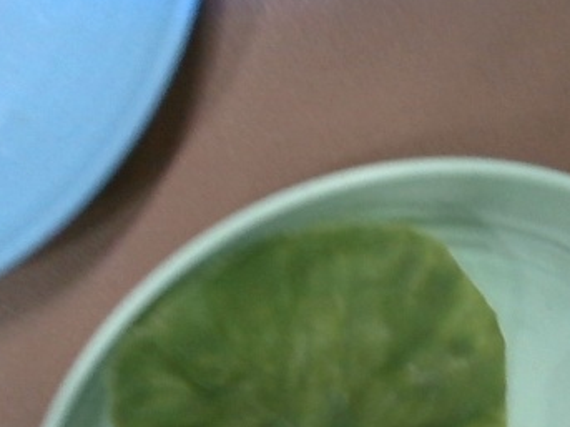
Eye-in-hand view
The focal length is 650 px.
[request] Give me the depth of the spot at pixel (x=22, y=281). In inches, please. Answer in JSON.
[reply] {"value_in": 6.5}
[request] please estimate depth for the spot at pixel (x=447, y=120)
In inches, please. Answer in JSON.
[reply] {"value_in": 6.4}
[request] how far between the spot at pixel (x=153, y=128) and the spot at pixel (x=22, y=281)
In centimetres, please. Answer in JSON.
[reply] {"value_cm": 5.0}
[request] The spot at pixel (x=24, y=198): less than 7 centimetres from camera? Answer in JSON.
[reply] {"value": false}
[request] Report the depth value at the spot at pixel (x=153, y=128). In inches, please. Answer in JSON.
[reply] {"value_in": 6.4}
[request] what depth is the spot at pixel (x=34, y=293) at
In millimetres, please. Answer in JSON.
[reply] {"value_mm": 164}
